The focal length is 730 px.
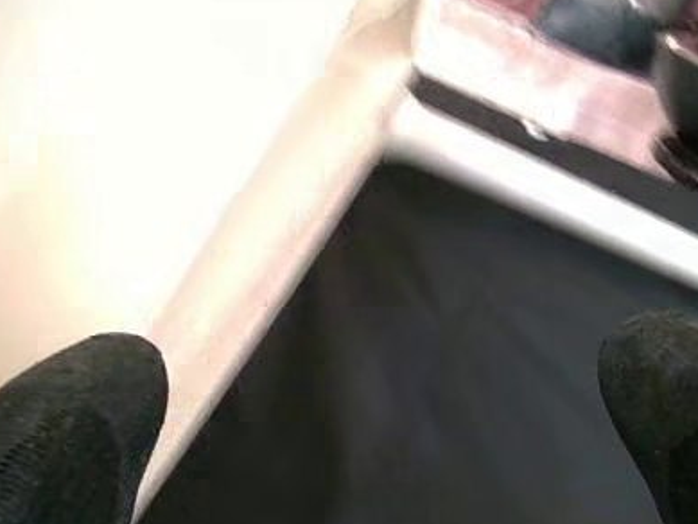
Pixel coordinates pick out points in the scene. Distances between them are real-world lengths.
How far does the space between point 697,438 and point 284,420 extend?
0.522 ft

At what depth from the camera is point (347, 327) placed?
0.274 m

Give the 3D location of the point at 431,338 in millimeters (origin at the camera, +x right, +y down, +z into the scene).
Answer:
(31, 30, 283)

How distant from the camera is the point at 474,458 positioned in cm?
23.5

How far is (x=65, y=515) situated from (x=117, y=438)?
0.040 ft

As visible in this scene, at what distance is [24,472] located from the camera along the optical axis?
0.064 m

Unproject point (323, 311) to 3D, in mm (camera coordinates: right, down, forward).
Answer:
(-10, 19, 278)

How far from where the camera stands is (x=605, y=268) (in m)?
0.373

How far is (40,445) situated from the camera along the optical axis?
6.7cm

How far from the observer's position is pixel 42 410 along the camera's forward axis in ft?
0.234

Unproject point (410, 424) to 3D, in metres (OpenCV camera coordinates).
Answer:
(0.020, 0.053, 0.240)

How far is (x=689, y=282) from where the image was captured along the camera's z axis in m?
0.372

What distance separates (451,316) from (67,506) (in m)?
0.239

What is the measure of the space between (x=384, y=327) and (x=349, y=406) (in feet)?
0.163

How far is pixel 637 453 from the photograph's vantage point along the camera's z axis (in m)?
0.091

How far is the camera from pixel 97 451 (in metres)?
0.075
